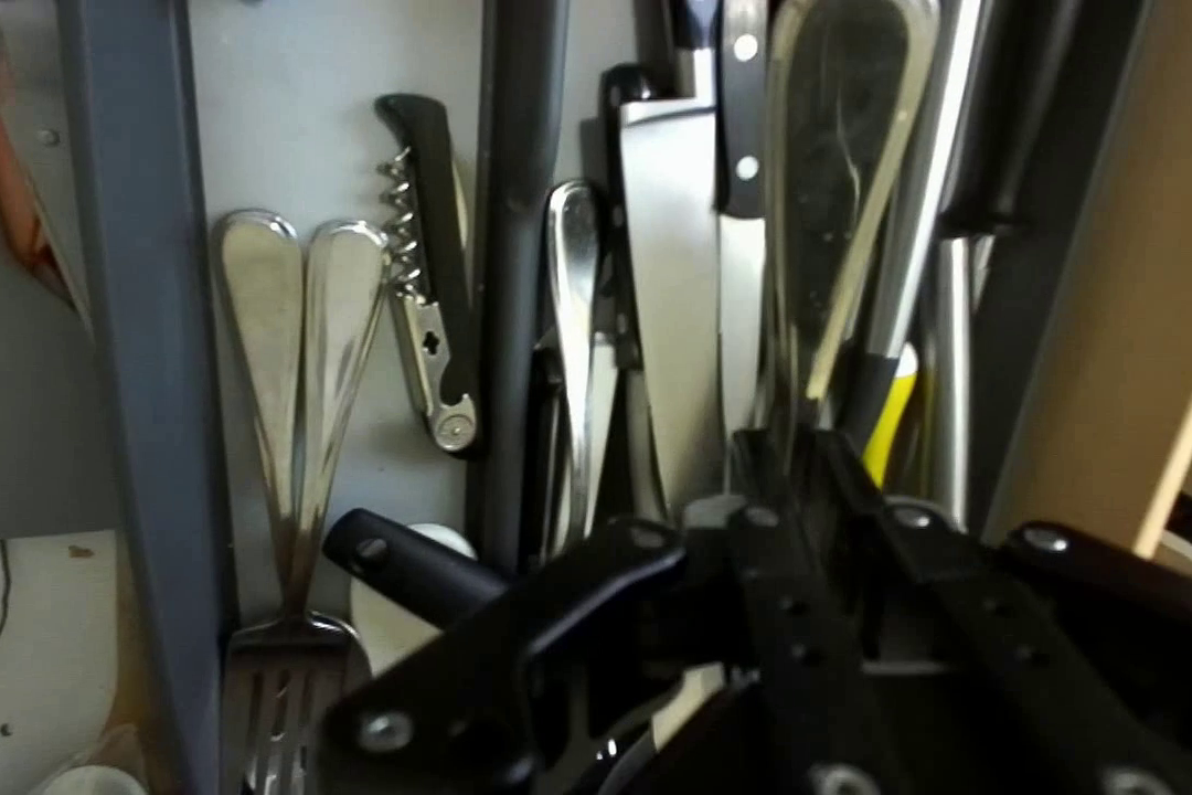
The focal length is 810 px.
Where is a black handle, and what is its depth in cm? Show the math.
Position in the image: (425, 575)
Edges: (395, 602), (429, 538)
Size in pixels = sqrt((429 - 395)**2 + (602 - 538)**2) = 72 px
Physical size ~ 2.5 cm
Depth = focal length * physical size / size in pixels = 810 * 2.5 / 72 = 28.1 cm
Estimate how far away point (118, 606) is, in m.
0.29
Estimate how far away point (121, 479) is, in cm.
22.9
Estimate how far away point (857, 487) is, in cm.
14.1
